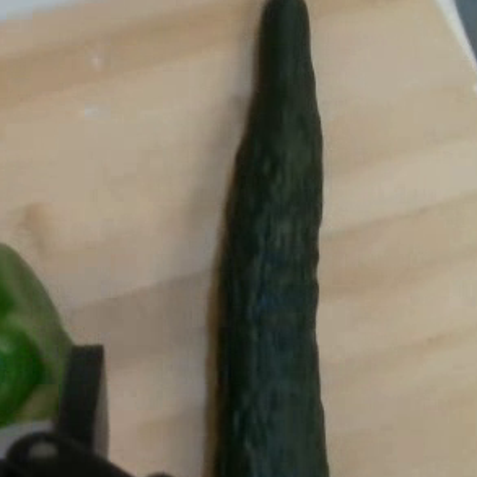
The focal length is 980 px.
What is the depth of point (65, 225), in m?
0.384
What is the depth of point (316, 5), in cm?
42.8
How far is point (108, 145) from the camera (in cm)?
39.9
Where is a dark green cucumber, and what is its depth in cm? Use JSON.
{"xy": [272, 463], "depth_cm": 30.3}
